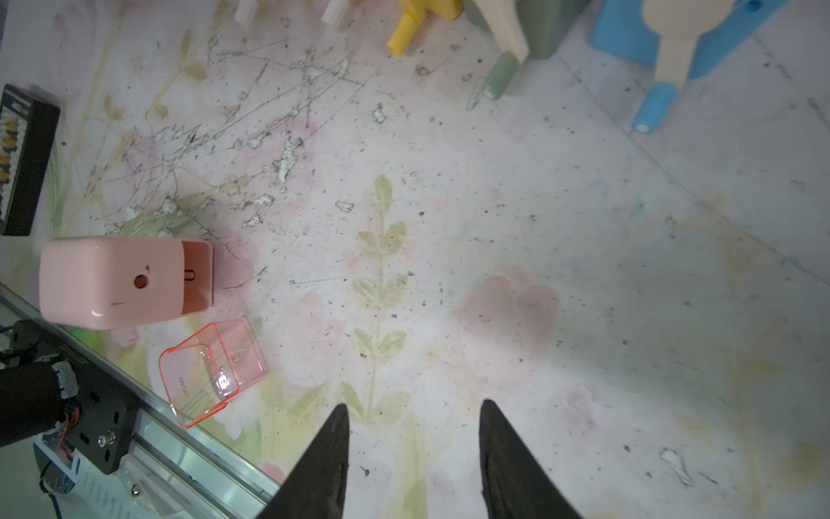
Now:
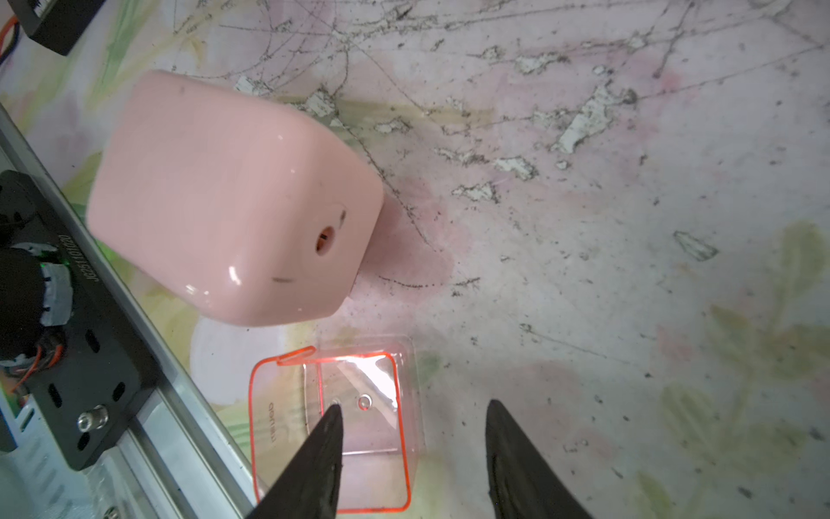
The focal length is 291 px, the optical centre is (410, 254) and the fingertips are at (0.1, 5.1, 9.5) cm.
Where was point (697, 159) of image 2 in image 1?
[333, 161]
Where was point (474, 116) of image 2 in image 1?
[239, 181]
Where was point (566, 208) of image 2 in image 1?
[290, 211]
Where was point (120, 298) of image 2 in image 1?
[104, 367]
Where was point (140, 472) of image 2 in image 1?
[146, 461]
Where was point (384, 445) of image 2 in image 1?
[251, 377]
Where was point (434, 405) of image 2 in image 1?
[265, 343]
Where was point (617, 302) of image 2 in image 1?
[323, 249]
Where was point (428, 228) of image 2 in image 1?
[237, 251]
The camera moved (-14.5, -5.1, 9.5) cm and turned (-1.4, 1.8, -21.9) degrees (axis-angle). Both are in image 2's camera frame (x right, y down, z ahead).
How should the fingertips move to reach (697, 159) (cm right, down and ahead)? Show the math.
Same point in image 1: (333, 161)
Lens distortion: small
Corrected for the turn = (333, 161) rotated by (1.4, -1.8, 21.9) degrees = (365, 128)
Disparity in x = 365 - 697 = -332 px
Pixels from centre = 365 - 410 = -45 px
Depth = (focal length * move right - pixels from centre * move ahead) / disparity = (291 * (-14.5) - (-45) * 9.5) / (-332) = (-4219.5 - (-427.5)) / (-332) = -3792 / (-332) = 11.4 cm
Right of the camera: about 11.3 cm
Down from the camera: about -3.5 cm
From the fingertips = (right, down, depth) - fingertips = (11.3, -3.5, 11.4) - (0.1, 5.1, 9.5) = (11.2, -8.6, 1.9) cm
Would the fingertips close on that exact spot? no
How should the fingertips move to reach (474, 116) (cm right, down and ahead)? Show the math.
Same point in image 1: (239, 181)
Lens distortion: small
Corrected for the turn = (239, 181) rotated by (1.4, -1.8, 21.9) degrees = (267, 110)
Disparity in x = 267 - 474 = -207 px
Pixels from centre = 267 - 410 = -143 px
Depth = (focal length * move right - pixels from centre * move ahead) / disparity = (291 * (-14.5) - (-143) * 9.5) / (-207) = (-4219.5 - (-1358.5)) / (-207) = -2861 / (-207) = 13.8 cm
Right of the camera: about 3.0 cm
Down from the camera: about -6.1 cm
From the fingertips = (right, down, depth) - fingertips = (3.0, -6.1, 13.8) - (0.1, 5.1, 9.5) = (2.9, -11.2, 4.3) cm
Would the fingertips close on that exact spot? no
